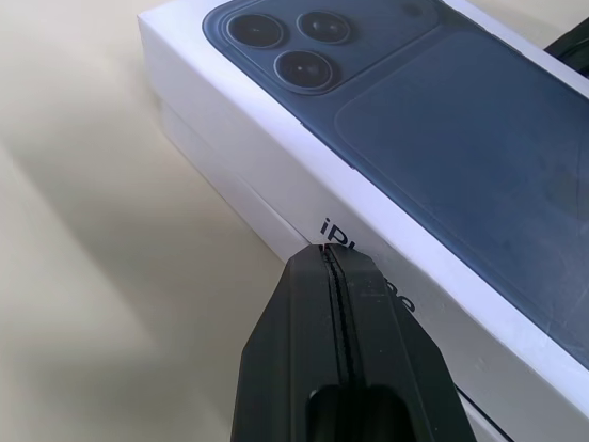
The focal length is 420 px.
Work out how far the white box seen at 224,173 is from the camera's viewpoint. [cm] 12.1 centimeters, roughly.
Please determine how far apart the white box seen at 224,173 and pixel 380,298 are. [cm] Around 6.6 centimeters.
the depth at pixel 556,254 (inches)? The camera is 3.6 inches from pixel 556,254.
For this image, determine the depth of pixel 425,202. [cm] The depth is 9.2 centimeters.
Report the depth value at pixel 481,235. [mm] Roughly 91 millimeters from the viewpoint.
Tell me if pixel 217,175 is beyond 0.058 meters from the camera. yep
